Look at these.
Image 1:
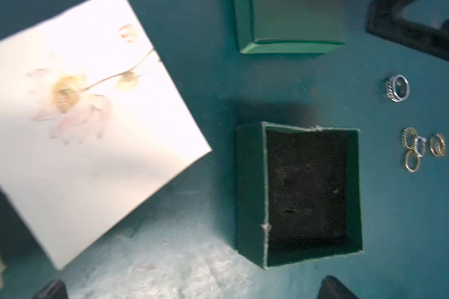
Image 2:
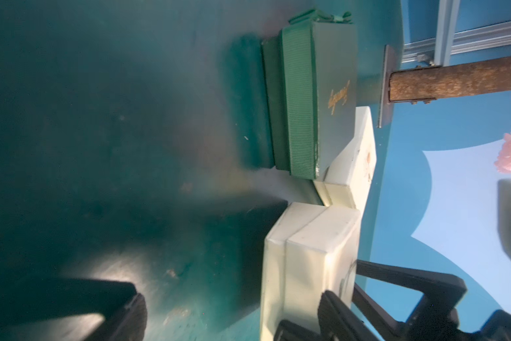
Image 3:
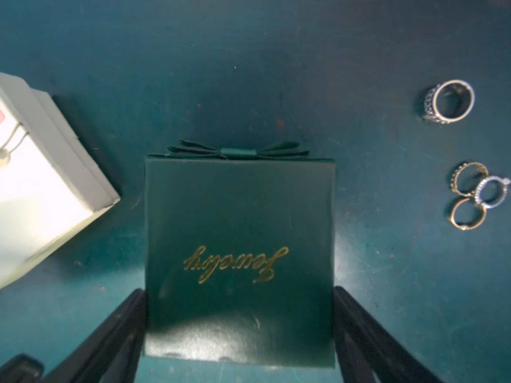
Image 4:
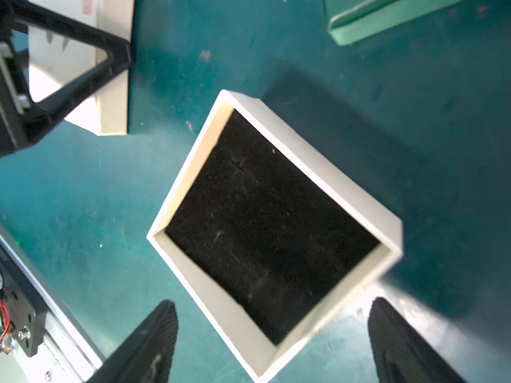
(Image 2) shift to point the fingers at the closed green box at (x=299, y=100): Right 3.9 cm and up 6.2 cm
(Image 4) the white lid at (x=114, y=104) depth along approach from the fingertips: 10.8 cm
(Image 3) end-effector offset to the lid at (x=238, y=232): Right 0.2 cm, up 3.1 cm and forward 1.1 cm
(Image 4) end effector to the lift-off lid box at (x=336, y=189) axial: 2.2 cm
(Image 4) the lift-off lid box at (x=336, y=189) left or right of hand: Right
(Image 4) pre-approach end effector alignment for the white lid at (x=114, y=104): Left 10.1 cm and up 5.2 cm
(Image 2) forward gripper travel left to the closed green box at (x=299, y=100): 6.9 cm
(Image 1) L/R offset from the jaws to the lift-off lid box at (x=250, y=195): Right 3.6 cm
